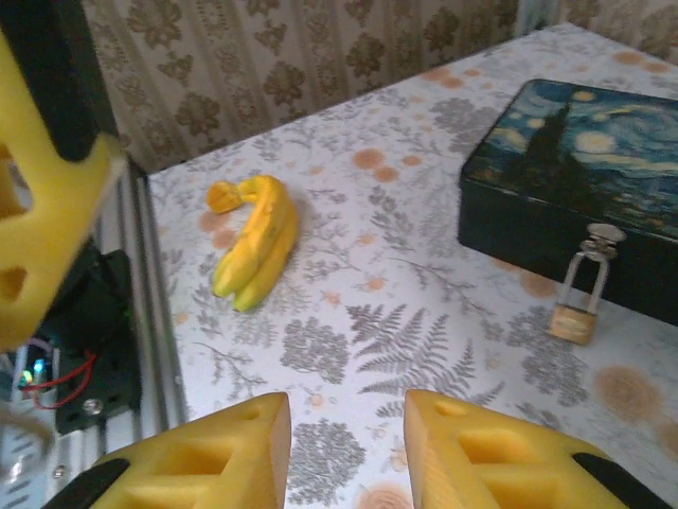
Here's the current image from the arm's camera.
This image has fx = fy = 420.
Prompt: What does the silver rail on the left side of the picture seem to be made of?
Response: metal, probably aluminium

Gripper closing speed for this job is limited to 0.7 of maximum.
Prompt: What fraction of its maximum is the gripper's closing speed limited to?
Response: 0.7 of maximum

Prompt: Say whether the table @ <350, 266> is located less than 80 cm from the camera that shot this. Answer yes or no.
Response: Yes

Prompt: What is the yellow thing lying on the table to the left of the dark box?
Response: a bunch of bananas

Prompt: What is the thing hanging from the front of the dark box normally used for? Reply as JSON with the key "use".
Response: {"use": "keeping something locked shut"}

